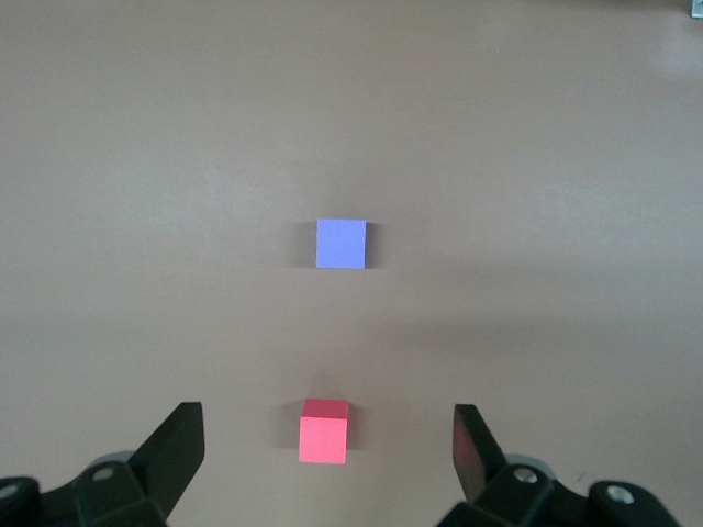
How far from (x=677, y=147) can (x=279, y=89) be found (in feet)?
1.803

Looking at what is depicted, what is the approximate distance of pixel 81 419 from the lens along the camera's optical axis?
1.987 feet

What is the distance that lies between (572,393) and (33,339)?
770mm

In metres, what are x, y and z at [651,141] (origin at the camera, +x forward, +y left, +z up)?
(0.579, -0.408, 0.175)

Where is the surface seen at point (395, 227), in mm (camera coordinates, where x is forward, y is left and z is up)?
(587, -56, 56)

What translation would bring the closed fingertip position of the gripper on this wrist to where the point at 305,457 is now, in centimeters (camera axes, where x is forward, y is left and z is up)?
(39.2, 5.4, -18.6)

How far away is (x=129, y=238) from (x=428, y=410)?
48.4 cm

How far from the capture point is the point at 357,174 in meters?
0.580

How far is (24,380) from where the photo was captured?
1.965ft

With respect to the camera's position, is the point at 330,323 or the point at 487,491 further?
the point at 330,323

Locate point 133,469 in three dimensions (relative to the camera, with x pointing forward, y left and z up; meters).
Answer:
(0.112, 0.059, -0.054)

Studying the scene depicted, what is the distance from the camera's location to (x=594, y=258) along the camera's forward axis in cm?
59.2

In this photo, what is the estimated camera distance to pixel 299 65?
56.6 centimetres

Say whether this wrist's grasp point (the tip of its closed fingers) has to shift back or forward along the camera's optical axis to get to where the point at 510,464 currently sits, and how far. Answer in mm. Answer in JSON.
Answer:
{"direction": "back", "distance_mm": 51}

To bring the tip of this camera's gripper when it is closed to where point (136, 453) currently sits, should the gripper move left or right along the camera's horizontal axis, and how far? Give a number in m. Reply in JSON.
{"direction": "left", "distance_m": 0.050}

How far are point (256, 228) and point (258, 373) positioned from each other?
205 millimetres

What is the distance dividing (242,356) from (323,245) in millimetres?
207

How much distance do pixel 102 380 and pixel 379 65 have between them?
1.916 feet

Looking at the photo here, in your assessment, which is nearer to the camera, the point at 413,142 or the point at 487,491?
the point at 487,491

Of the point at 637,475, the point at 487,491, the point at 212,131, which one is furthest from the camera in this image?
the point at 637,475

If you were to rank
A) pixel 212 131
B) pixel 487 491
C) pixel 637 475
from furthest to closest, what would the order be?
pixel 637 475 > pixel 212 131 > pixel 487 491

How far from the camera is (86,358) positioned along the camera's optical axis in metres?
0.598

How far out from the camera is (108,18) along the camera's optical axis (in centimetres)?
55.8

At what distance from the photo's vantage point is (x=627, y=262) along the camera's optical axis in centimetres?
59.3

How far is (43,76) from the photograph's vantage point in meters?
0.563

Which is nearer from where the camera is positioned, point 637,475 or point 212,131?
point 212,131

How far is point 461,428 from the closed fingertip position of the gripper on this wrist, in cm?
5.3
